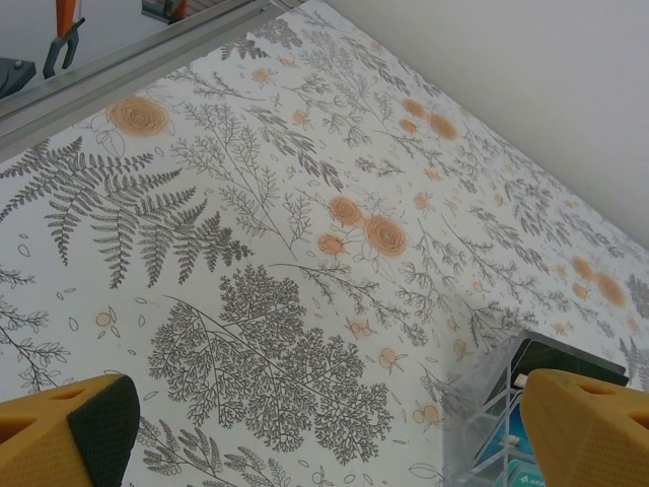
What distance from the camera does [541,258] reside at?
0.419 m

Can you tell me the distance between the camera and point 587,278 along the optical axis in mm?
436

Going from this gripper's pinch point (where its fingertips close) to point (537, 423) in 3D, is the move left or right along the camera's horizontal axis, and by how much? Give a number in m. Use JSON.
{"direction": "right", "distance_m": 0.046}

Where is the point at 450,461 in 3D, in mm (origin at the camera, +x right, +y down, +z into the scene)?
(87, 145, 263)

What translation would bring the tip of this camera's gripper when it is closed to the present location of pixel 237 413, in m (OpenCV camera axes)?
(-0.049, 0.061, 0.132)

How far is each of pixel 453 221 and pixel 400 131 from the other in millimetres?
116

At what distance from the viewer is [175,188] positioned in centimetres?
28.2

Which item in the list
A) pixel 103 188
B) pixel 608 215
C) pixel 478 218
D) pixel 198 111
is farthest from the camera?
pixel 608 215

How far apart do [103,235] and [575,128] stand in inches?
22.59

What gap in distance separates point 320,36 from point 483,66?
229 millimetres

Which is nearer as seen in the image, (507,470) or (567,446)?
(567,446)

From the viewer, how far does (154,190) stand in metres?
0.274

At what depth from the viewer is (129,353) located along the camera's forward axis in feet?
0.714

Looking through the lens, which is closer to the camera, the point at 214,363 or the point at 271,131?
the point at 214,363

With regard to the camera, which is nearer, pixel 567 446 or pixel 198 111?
pixel 567 446

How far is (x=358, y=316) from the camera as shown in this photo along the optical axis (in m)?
0.291

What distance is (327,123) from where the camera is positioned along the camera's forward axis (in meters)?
0.386

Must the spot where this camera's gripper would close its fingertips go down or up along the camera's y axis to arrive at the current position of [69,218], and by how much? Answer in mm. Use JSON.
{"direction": "up", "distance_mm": 50}

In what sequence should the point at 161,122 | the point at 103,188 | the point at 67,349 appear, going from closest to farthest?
1. the point at 67,349
2. the point at 103,188
3. the point at 161,122

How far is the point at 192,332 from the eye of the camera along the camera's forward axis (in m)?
0.237

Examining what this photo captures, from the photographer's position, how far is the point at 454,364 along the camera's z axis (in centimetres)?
30.4

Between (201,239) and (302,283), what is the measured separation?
0.250 ft

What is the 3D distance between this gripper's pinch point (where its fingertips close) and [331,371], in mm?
174

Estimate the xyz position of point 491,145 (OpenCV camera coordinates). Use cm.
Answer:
(21.4, -12.3, 49.6)

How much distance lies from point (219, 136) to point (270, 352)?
0.178 m

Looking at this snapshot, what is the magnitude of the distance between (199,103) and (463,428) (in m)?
0.318

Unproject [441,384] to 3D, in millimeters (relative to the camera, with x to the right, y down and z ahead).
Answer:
(89, 103, 291)
